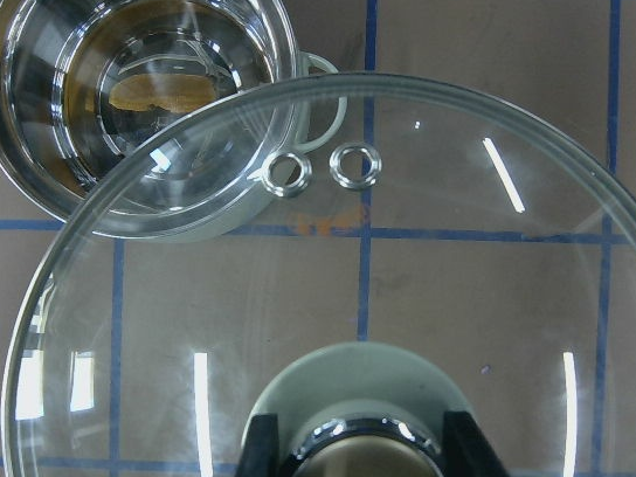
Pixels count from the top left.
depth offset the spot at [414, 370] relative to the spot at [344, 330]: -35.3cm
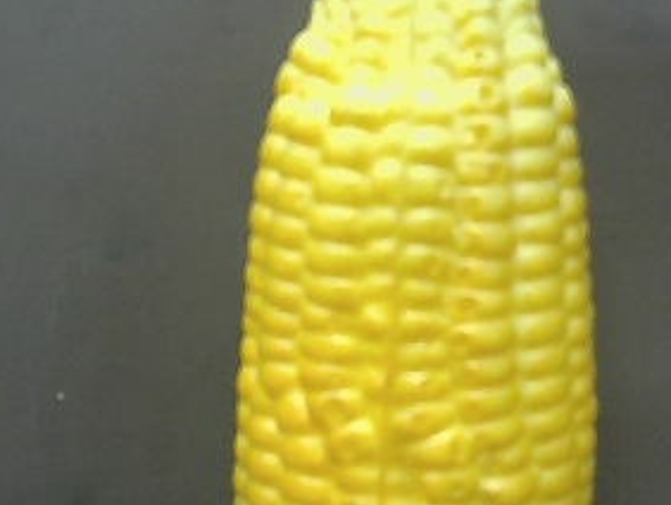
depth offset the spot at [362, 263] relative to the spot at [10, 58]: -3.8cm
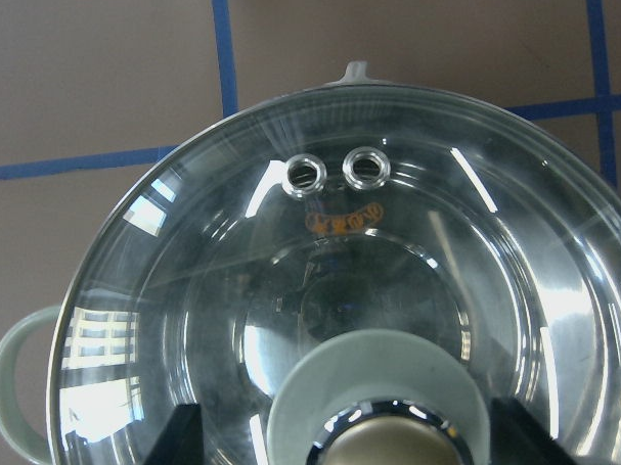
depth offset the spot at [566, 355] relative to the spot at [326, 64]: -9.7cm
